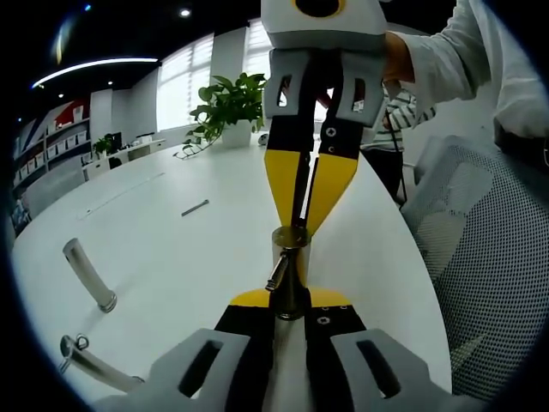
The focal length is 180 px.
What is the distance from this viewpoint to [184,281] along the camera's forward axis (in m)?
0.130

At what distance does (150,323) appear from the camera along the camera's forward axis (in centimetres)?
8.7

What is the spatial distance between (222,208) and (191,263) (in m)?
0.116

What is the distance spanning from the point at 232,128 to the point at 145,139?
3.371 metres

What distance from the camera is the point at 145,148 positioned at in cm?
233.7

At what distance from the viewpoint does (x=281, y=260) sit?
0.087 meters

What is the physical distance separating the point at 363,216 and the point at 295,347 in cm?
19.8

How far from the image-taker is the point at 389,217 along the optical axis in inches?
9.44

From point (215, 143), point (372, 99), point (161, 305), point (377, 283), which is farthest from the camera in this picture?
point (215, 143)

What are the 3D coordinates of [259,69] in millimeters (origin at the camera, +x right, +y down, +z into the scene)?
(-394, -2039, 2046)

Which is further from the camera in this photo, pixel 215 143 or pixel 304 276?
pixel 215 143

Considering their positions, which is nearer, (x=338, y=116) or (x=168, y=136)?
(x=338, y=116)

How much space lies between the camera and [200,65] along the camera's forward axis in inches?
88.53

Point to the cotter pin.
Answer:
(276, 271)

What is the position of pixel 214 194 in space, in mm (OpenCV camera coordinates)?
(-126, -27, 297)

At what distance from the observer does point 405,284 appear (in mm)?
131

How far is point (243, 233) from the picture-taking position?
7.87 inches

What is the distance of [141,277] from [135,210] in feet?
0.583
